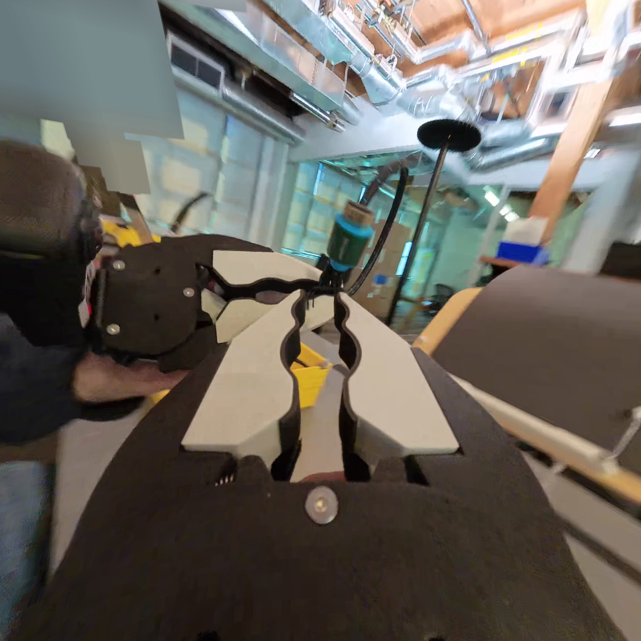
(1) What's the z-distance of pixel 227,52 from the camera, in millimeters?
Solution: Roughly 3343 millimeters
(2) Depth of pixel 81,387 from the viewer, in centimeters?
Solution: Roughly 19.1 centimeters
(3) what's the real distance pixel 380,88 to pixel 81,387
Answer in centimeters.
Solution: Roughly 382.6 centimeters
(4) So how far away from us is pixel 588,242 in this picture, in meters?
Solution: Roughly 3.029 meters
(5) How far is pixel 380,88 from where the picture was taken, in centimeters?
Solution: Roughly 291.5 centimeters
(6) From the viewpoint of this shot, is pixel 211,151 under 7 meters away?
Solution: Yes
